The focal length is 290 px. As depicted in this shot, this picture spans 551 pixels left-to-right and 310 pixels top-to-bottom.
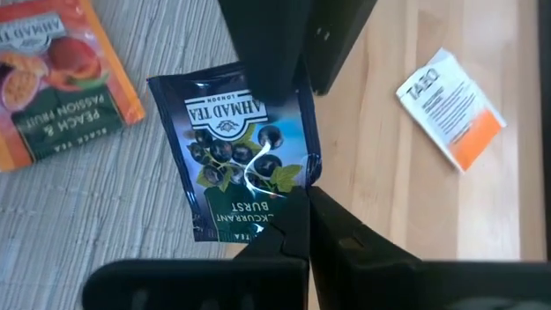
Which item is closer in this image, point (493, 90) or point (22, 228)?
point (22, 228)

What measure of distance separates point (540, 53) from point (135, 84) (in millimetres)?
359

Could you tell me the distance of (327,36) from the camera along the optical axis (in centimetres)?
8.3

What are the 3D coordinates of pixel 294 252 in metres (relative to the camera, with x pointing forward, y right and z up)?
(0.062, 0.004, -0.021)

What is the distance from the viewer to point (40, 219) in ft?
0.424

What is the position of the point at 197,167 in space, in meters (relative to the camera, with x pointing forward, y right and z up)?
(0.114, -0.031, -0.005)

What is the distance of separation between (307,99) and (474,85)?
0.214 m

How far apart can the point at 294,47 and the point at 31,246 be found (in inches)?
5.62

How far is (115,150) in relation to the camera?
0.143 m

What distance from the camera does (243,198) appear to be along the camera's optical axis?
0.115m

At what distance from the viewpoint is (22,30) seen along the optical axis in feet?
0.437

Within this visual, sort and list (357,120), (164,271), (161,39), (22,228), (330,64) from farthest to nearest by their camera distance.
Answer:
(357,120), (161,39), (22,228), (330,64), (164,271)

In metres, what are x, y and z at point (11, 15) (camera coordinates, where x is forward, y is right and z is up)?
(0.133, -0.124, 0.066)

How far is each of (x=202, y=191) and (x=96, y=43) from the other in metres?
0.097

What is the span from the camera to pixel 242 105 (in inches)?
4.07

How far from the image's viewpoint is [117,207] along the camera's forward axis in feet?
0.461

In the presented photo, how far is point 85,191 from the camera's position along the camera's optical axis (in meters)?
0.137

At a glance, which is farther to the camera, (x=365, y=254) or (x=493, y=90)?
(x=493, y=90)

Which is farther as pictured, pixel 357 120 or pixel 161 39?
pixel 357 120

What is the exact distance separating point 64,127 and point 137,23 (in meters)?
0.067

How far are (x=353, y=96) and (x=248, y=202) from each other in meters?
0.120

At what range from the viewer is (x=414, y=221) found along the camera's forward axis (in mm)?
202

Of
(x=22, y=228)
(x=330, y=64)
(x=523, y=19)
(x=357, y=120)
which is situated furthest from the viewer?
(x=523, y=19)
